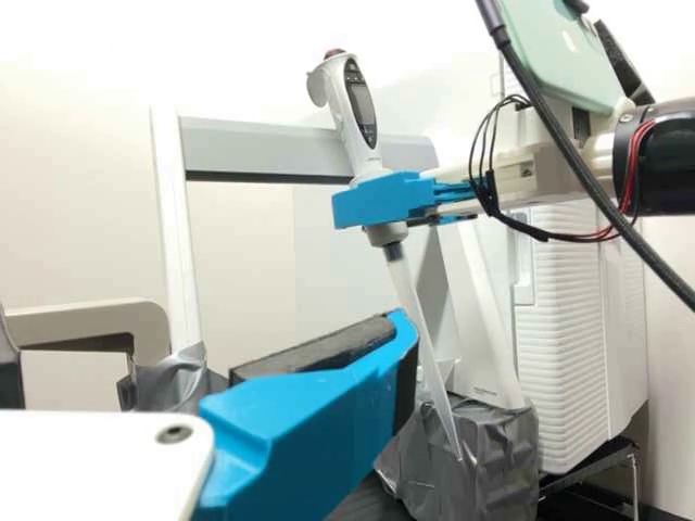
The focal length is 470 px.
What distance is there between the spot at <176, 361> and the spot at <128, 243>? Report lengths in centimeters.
roughly 64.9 centimeters
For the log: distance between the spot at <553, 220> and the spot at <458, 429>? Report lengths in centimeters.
roughly 22.2 centimeters
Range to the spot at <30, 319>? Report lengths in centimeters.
roughly 29.0 centimeters
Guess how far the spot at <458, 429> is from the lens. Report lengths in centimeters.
roughly 42.0 centimeters
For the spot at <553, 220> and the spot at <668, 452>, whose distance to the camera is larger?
the spot at <668, 452>
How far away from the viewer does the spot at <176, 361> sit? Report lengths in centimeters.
roughly 31.7 centimeters
